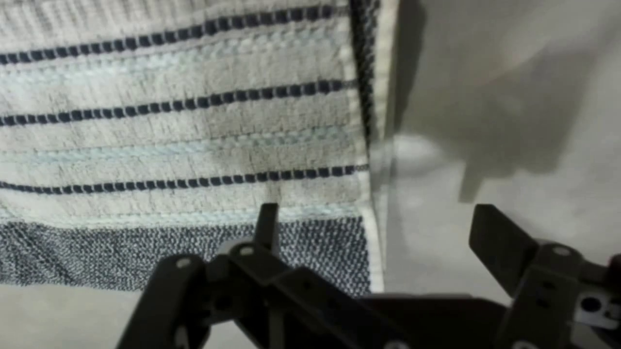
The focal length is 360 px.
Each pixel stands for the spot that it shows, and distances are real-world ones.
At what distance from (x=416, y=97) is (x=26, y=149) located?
0.194 m

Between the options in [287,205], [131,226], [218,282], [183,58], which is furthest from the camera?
[131,226]

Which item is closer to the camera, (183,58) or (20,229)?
(183,58)

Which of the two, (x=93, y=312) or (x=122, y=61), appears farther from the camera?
(x=93, y=312)

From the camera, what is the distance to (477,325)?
86 mm

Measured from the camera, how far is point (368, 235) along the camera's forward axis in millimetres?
181

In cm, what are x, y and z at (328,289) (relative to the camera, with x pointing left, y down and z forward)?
(-0.5, 2.9, 9.0)

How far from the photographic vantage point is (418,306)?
93 millimetres

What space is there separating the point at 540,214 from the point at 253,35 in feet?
0.539

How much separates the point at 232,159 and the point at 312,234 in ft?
0.182

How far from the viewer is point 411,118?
166mm

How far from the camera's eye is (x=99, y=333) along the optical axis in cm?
29.5

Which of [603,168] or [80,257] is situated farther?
[80,257]

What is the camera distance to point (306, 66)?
0.470 ft

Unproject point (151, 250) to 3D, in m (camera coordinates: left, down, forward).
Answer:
(0.091, 0.042, 0.203)

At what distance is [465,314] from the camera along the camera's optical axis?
9.0 cm

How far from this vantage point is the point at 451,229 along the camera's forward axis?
0.635ft

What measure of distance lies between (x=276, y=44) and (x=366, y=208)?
3.40 inches

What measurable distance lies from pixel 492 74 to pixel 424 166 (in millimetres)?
51

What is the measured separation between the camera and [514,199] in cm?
18.0

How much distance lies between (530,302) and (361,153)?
0.296 feet

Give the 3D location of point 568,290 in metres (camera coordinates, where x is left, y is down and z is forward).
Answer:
(-0.065, 0.029, 0.090)

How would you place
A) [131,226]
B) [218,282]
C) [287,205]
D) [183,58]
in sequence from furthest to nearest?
[131,226], [287,205], [183,58], [218,282]
